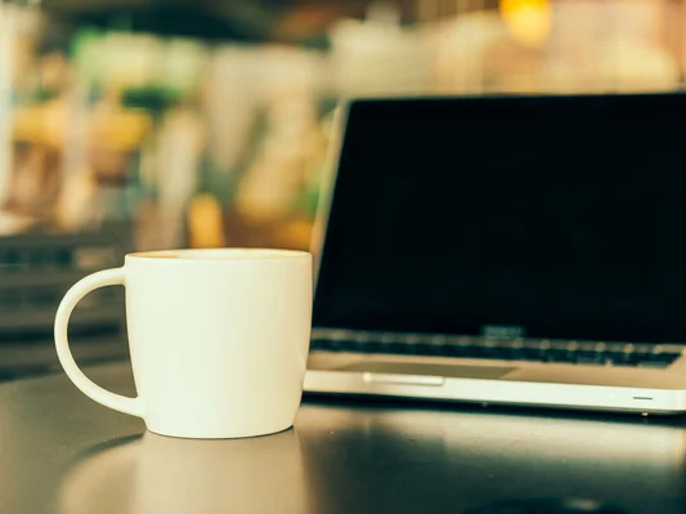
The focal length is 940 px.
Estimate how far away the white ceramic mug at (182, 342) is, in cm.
51.3
